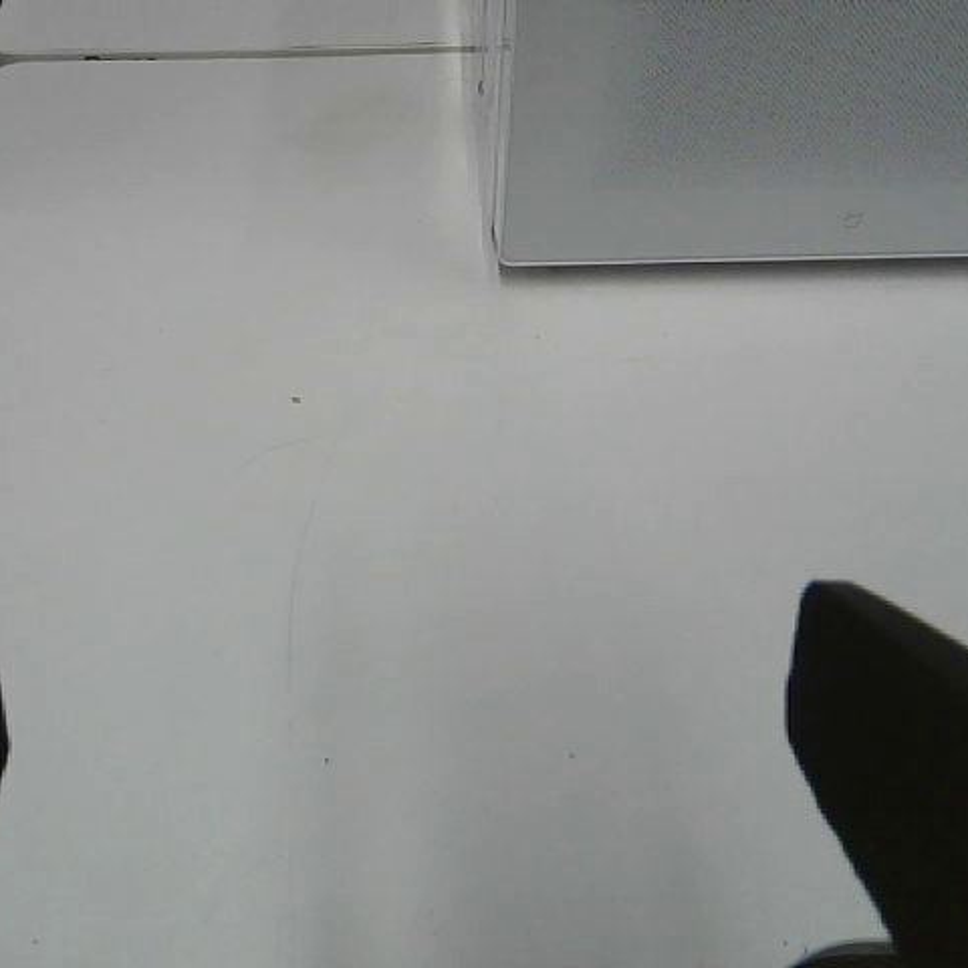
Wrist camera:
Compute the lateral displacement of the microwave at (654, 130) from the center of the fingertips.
My estimate is 0.126 m right.
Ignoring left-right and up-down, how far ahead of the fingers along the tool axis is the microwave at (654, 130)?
Roughly 0.385 m ahead of the tips.
